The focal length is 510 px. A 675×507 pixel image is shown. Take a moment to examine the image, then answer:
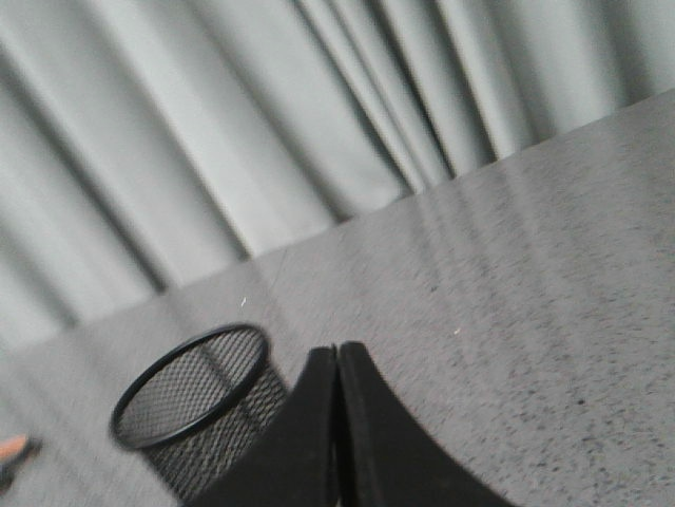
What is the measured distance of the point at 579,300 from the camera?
0.34 metres

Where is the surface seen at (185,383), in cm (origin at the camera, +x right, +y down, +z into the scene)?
(-9.3, 8.4, 30.7)

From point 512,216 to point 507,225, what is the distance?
20 millimetres

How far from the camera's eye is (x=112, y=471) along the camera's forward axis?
399 millimetres

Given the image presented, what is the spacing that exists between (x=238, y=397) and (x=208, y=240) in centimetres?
50.6

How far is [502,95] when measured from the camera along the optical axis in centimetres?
63.9

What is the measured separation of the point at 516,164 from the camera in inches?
23.94

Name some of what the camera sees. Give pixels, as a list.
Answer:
- bucket (200, 411)

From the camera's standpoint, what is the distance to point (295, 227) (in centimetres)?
69.1

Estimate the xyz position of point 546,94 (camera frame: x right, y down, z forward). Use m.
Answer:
(0.258, -0.185, 0.653)

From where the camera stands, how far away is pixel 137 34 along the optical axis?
0.61 metres

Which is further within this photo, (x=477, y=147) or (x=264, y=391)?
(x=477, y=147)

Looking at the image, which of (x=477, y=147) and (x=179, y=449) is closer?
(x=179, y=449)

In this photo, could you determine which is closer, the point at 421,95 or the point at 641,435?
the point at 641,435

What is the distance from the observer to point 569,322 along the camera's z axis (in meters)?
0.33

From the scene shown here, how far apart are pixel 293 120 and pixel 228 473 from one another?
64.4 centimetres

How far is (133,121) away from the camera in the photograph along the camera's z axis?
667 millimetres

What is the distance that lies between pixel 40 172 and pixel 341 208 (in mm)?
396
